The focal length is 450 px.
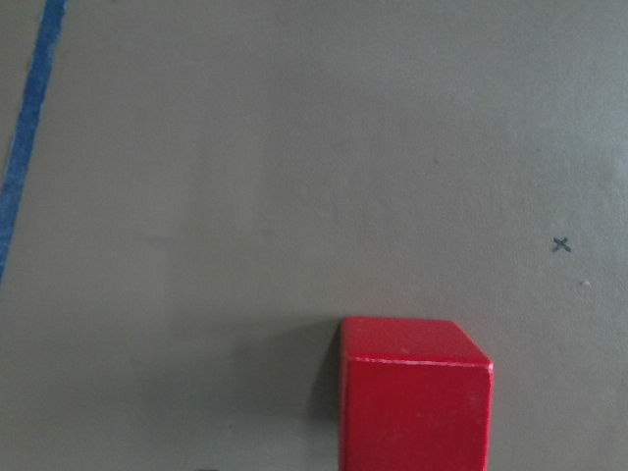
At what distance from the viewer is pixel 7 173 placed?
0.663 ft

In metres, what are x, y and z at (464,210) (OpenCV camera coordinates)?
(0.064, -0.010, 0.195)

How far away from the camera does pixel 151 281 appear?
0.203 metres

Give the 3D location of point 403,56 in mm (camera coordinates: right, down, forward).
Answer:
(37, -75, 191)

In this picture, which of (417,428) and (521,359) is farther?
(521,359)

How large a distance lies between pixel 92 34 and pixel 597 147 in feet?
0.725

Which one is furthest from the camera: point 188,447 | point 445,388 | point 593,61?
point 188,447

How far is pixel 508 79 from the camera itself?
190 mm

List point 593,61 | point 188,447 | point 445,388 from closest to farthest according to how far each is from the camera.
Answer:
point 445,388
point 593,61
point 188,447

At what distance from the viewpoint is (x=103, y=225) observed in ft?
0.663

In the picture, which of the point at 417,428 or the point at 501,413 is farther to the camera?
the point at 501,413

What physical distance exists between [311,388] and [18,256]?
0.477 ft

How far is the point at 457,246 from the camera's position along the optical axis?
197 millimetres

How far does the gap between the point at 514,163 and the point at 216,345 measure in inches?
6.01

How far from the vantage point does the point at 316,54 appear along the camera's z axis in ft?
0.632

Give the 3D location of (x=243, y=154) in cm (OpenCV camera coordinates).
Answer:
(-3.1, -3.5, 19.7)

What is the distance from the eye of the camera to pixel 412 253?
198mm

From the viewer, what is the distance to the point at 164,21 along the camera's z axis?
7.64 inches

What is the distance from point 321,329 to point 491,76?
0.130 m

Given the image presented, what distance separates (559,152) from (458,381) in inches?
4.29

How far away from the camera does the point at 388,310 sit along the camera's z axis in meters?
0.200

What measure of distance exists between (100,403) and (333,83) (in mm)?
179

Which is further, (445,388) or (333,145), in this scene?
(333,145)
